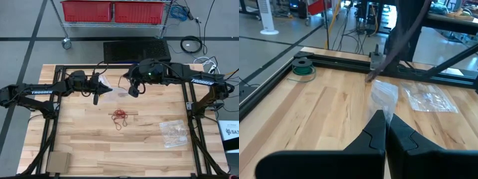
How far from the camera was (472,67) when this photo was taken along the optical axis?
8.950ft

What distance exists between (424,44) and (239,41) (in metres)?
3.551

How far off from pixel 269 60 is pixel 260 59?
0.377 feet

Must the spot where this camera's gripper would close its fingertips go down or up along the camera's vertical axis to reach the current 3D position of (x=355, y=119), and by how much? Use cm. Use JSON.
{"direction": "down", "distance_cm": 5.7}

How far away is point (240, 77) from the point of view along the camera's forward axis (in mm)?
1899

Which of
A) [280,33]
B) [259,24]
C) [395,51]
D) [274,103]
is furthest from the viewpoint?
[259,24]

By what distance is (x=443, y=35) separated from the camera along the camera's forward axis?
4335 mm

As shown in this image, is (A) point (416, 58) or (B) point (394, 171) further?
(A) point (416, 58)

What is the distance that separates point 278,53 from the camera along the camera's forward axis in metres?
2.568

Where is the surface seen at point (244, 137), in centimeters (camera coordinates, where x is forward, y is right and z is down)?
(34.5, -23.4, 10.0)

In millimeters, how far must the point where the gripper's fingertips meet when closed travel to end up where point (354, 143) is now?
49

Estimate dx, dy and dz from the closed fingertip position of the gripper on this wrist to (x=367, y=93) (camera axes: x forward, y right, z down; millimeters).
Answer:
(414, 12, -6)

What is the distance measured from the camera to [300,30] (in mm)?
3660

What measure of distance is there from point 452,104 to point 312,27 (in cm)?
402.3

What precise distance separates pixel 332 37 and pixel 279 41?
0.944 m

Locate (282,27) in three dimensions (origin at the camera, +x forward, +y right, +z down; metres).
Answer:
(3.706, -1.697, -1.394)

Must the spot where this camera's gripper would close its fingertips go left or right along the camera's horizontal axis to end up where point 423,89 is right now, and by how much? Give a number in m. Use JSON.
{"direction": "right", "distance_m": 0.218}

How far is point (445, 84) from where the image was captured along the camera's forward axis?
24.29 inches

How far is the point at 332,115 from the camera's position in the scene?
42.6cm

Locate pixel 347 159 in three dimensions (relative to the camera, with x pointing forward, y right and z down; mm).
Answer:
(35, -2, 15)

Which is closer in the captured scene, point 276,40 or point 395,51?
point 395,51

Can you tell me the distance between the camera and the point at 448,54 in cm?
314.0

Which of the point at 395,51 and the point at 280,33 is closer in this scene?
the point at 395,51

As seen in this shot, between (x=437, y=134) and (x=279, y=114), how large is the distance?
401 millimetres

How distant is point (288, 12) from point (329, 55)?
434.7cm

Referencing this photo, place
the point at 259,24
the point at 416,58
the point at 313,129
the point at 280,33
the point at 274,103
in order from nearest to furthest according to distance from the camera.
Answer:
1. the point at 313,129
2. the point at 274,103
3. the point at 416,58
4. the point at 280,33
5. the point at 259,24

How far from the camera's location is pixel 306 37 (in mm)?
3293
